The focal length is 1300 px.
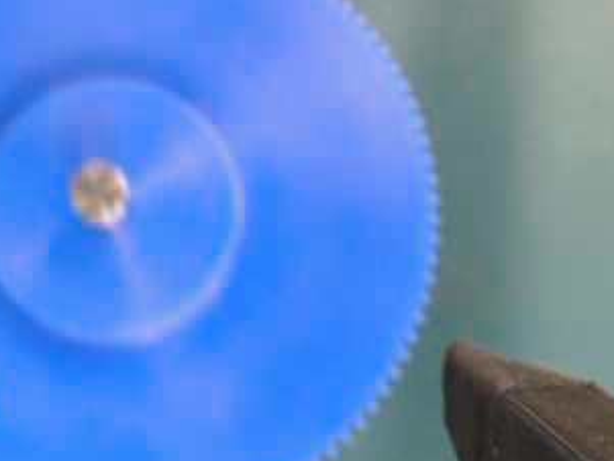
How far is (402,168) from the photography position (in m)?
0.31

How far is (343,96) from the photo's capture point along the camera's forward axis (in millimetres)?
311

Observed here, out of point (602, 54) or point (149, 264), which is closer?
point (149, 264)

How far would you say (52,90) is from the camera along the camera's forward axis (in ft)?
1.00

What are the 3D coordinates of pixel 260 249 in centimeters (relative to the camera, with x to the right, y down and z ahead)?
(-1.1, 0.5, 30.3)

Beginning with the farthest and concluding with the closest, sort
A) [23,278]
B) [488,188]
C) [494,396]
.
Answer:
[488,188] > [23,278] > [494,396]

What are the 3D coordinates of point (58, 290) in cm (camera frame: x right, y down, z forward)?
(-5.6, 1.4, 29.2)

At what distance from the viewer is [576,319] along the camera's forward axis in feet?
1.19

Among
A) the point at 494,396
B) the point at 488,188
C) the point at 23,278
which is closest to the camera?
the point at 494,396

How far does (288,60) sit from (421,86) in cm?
7.0

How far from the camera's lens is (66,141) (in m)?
0.30

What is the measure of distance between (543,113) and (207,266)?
12.4 cm

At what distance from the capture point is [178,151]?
0.985 ft

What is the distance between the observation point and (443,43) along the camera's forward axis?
37.3cm

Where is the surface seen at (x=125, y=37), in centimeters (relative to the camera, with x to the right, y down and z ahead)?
(-4.3, -4.6, 30.9)

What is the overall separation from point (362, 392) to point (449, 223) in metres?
0.08

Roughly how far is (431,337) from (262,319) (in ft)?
0.25

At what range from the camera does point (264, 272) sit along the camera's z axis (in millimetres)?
302

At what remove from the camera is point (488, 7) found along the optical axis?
1.235 feet

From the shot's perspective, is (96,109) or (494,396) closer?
(494,396)

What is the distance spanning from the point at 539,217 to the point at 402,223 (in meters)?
0.07

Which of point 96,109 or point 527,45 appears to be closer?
point 96,109

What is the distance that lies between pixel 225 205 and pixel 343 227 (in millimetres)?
28
